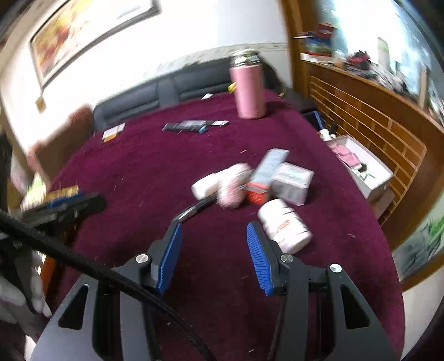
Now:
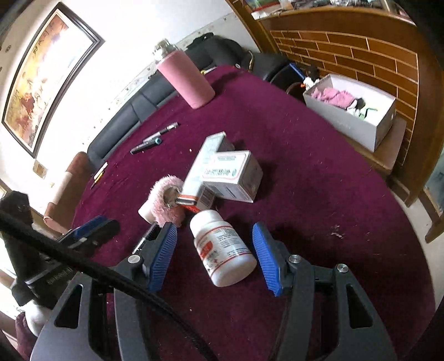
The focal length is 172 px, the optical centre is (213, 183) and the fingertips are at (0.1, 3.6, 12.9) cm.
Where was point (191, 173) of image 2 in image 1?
[259, 169]
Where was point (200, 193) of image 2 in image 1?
[269, 186]
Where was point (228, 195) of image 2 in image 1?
[284, 195]
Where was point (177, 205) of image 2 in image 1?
[243, 190]
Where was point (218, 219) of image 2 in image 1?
[289, 207]
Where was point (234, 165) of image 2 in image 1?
[303, 176]
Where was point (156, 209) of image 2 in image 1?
[228, 185]
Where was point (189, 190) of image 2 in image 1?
[260, 181]
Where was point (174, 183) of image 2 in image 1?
[248, 172]
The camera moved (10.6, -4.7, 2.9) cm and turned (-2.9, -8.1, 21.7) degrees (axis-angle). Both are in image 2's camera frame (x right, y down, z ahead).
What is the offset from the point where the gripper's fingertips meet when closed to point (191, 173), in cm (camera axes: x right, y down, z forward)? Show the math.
Match in image 1: (259, 169)
Lens distortion: small
Without the rotation = (259, 169) rotated by (2.9, 8.1, -21.7) degrees = (275, 138)
Shift in x = 275 - 191 = 84 px
Pixels from centre = 275 - 213 = 62 px
Depth = (focal length * move right - pixels from centre * move ahead) / shift = (172 * 10.6 - 62 * 2.9) / 84 = (1823.2 - 179.8) / 84 = 1643.4 / 84 = 19.6 cm
Right of the camera = (x - centre x) * depth / focal length = (191 - 213) * 19.6 / 172 = -2.5 cm
Down from the camera = (y - centre y) * depth / focal length = (173 - 183) * 19.6 / 172 = -1.1 cm
From the fingertips = (right, down, depth) - fingertips = (-2.5, -1.1, 19.6) - (0.1, 3.6, 12.9) = (-2.6, -4.7, 6.7) cm
Between the fingers? no
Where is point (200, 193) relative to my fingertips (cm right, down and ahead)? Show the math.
Match in image 1: (269, 186)
Lens distortion: small
Without the rotation = (269, 186) rotated by (2.9, 8.1, -21.7) degrees = (292, 150)
Shift in x = 292 - 200 = 92 px
Pixels from centre = 292 - 213 = 79 px
Depth = (focal length * move right - pixels from centre * move ahead) / shift = (172 * 10.6 - 79 * 2.9) / 92 = (1823.2 - 229.1) / 92 = 1594.1 / 92 = 17.3 cm
Right of the camera = (x - centre x) * depth / focal length = (200 - 213) * 17.3 / 172 = -1.3 cm
Down from the camera = (y - centre y) * depth / focal length = (193 - 183) * 17.3 / 172 = 1.0 cm
From the fingertips = (right, down, depth) - fingertips = (-1.3, 1.0, 17.3) - (0.1, 3.6, 12.9) = (-1.4, -2.6, 4.4) cm
Between the fingers? no
